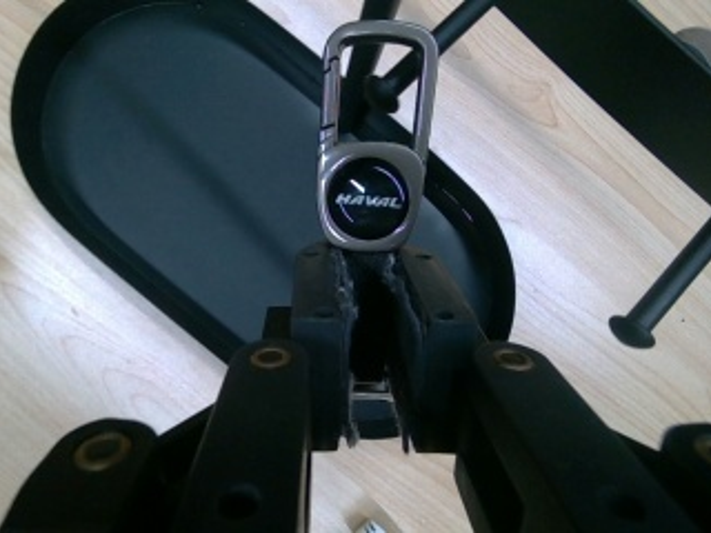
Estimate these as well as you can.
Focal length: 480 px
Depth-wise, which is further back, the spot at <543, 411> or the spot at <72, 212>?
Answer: the spot at <72, 212>
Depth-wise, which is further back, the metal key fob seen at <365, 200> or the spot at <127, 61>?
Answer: the spot at <127, 61>
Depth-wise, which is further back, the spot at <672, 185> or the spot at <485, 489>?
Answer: the spot at <672, 185>
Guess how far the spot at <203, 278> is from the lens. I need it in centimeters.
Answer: 27.3 cm
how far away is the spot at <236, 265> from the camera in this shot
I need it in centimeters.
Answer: 27.5 cm
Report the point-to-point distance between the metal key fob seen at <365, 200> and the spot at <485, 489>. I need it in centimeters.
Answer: 4.8 cm
